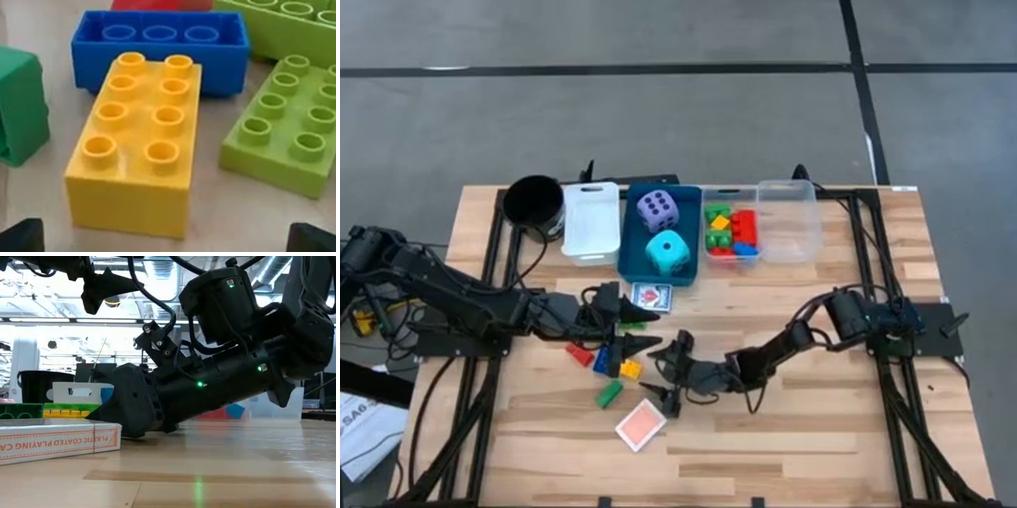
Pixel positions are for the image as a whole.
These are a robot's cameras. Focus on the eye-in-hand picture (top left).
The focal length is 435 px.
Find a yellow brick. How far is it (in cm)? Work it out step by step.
Position in the image: (133, 142)
Endpoints: (79, 137), (194, 149)
Size in the image = sqrt((194 - 79)^2 + (149 - 137)^2) = 116 px
True size: about 3.0 cm
Depth = focal length * true size / size in the image = 435 * 3.0 / 116 = 11.2 cm
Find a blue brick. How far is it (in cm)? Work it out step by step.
Position in the image: (158, 47)
Endpoints: (70, 52), (248, 55)
Size in the image = sqrt((248 - 70)^2 + (55 - 52)^2) = 178 px
True size: about 6.2 cm
Depth = focal length * true size / size in the image = 435 * 6.2 / 178 = 15.2 cm
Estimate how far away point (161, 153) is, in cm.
11.1
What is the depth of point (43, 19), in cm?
22.3
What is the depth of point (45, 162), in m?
0.139
